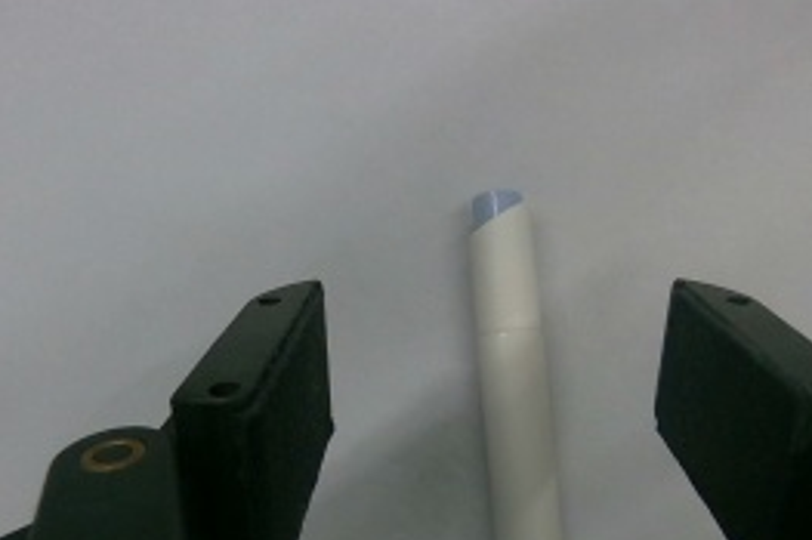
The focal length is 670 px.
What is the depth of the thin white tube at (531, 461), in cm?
13.4
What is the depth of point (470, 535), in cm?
13.8
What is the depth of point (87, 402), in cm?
14.5
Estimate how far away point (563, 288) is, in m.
0.142
